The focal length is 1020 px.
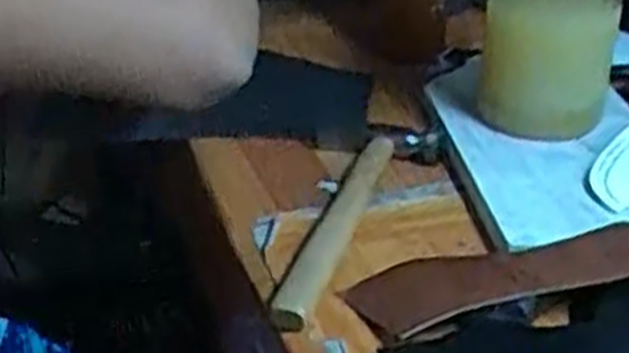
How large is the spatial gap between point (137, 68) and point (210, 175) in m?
0.23

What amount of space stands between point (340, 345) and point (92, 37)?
223 mm

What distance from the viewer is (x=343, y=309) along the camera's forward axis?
616mm

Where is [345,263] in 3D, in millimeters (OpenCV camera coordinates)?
(20, 56, 671)

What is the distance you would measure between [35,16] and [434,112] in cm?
39.3

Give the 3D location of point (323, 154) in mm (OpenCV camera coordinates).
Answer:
(7, -18, 813)

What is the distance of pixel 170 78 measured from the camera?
0.64 m

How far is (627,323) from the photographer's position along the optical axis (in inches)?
22.49

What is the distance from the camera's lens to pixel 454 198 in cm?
72.4

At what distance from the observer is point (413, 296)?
0.60 m

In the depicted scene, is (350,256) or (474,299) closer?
(474,299)

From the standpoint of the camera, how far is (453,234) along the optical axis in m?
0.71

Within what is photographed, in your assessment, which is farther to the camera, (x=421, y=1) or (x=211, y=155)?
(x=421, y=1)

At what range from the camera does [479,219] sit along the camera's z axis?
71.9cm

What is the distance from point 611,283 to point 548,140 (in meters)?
0.19

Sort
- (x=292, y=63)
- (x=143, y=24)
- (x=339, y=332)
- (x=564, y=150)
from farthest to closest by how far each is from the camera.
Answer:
(x=292, y=63), (x=564, y=150), (x=339, y=332), (x=143, y=24)

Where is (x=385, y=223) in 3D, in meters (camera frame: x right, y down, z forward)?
(0.048, 0.032, 0.705)

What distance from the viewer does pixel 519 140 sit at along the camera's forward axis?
0.78 meters

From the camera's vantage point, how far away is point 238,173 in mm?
828

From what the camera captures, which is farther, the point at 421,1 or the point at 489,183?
the point at 421,1

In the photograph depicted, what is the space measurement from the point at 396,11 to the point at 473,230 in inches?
14.06

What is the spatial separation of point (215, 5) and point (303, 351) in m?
0.20

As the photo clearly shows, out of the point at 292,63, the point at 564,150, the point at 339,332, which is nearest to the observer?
the point at 339,332
